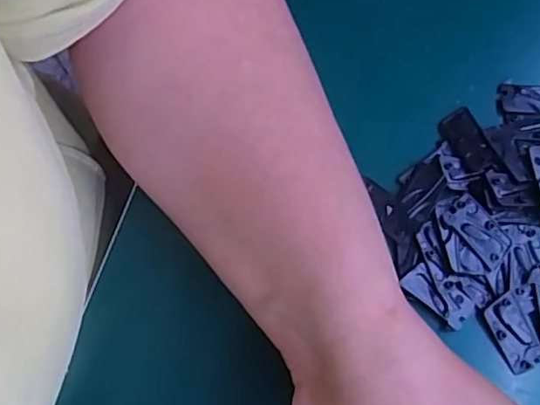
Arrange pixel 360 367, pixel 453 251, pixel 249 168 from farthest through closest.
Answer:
pixel 453 251 > pixel 249 168 > pixel 360 367

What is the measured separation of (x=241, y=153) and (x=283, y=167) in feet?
0.056

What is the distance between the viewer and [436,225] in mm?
276

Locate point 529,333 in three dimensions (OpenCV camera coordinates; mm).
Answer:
(117, 59, 262)

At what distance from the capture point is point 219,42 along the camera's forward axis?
23.2 centimetres

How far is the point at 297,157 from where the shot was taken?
21.6cm

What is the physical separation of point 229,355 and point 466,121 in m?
0.163

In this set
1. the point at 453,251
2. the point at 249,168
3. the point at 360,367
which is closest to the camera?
the point at 360,367

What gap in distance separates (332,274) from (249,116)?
0.068m

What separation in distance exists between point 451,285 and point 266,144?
0.115m

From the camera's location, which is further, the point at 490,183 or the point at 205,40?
the point at 490,183

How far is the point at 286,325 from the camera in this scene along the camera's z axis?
0.219 m

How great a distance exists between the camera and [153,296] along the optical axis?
0.945 ft

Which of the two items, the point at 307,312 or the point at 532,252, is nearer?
the point at 307,312

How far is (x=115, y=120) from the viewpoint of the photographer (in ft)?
0.839

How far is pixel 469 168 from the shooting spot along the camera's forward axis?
0.285 metres

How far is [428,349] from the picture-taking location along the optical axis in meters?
0.196

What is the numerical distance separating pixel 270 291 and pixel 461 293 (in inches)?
3.87

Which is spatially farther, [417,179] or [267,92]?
[417,179]

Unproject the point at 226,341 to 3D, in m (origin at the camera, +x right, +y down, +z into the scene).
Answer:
(-0.021, 0.066, 0.283)

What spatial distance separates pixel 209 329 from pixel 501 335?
0.442 feet

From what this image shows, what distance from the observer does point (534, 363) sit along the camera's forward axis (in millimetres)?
262

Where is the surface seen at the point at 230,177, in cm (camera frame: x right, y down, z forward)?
(-1.5, -0.9, 22.1)
